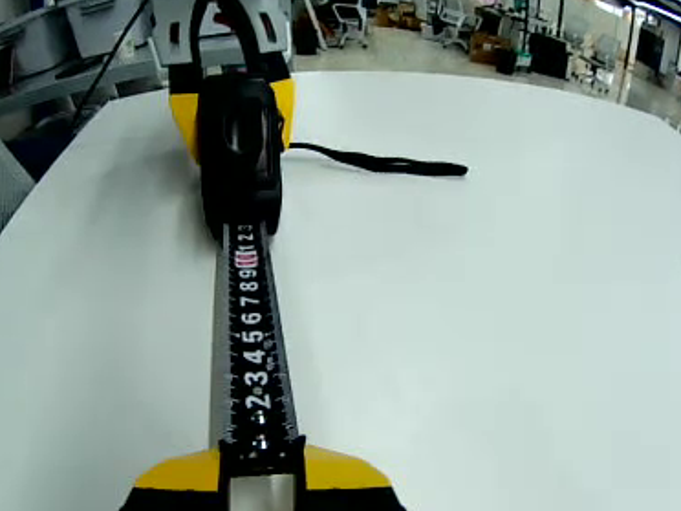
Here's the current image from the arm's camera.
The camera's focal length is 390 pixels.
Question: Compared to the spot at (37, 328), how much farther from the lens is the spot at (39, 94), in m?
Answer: Roughly 0.608 m farther from the camera.

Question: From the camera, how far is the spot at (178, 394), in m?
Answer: The spot at (178, 394) sits about 0.146 m away.

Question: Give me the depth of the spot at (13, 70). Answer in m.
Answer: It's roughly 0.879 m from the lens.

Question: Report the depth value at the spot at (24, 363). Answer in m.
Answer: Looks like 0.143 m.

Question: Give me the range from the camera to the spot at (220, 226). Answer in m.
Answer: Maybe 0.210 m.

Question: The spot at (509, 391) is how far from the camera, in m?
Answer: The camera is 0.158 m from the spot at (509, 391).

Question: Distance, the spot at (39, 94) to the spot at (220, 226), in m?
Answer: approx 1.037 m

